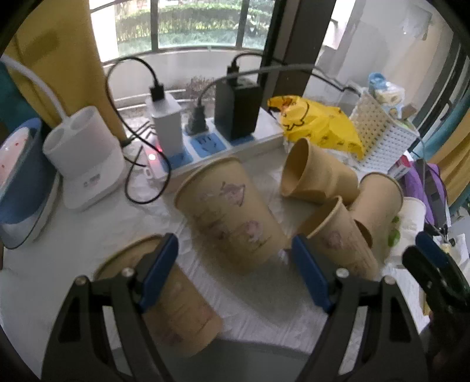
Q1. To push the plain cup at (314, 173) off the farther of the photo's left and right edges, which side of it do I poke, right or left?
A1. right

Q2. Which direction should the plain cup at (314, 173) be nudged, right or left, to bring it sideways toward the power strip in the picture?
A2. left

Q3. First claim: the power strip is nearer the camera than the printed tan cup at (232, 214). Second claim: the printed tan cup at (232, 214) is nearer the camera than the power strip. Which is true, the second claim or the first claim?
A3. the second claim

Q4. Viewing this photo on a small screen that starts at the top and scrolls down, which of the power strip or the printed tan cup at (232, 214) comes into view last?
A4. the printed tan cup

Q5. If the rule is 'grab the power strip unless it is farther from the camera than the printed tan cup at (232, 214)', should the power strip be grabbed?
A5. no

